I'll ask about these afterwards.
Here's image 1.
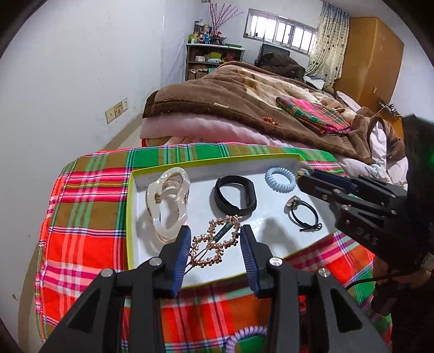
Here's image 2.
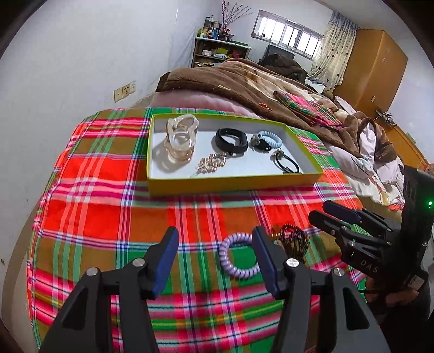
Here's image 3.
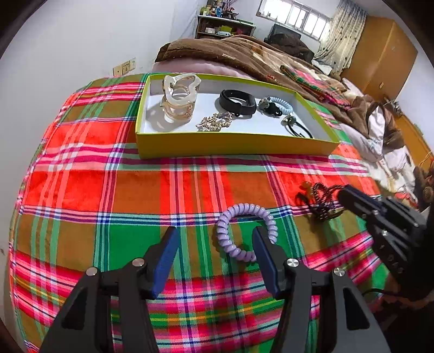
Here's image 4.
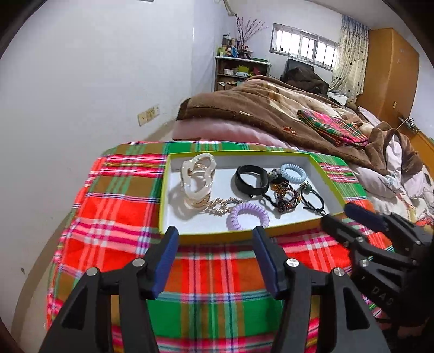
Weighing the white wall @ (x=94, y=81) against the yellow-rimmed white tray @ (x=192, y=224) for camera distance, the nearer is the yellow-rimmed white tray.
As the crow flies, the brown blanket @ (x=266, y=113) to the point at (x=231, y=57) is 189.8 centimeters.
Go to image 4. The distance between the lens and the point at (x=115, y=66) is 63.5 centimeters.
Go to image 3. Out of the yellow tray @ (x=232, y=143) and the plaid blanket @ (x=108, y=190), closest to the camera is the plaid blanket.
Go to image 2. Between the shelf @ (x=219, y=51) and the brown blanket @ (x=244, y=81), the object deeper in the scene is the shelf.
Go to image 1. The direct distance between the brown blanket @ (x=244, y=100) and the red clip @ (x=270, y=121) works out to 10.8 centimeters.
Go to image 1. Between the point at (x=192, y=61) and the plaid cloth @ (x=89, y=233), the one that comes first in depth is the plaid cloth @ (x=89, y=233).
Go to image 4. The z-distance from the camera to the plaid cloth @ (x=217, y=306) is 14.3 centimeters.
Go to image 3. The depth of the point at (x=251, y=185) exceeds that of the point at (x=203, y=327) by 7.5 centimeters.
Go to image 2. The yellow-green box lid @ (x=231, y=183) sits 20.1 centimeters from the camera.
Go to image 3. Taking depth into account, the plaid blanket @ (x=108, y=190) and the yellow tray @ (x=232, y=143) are 12.7 centimeters apart.
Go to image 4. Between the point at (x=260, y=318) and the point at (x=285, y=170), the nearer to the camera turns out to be the point at (x=260, y=318).
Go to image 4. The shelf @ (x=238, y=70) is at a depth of 189.3 centimeters.
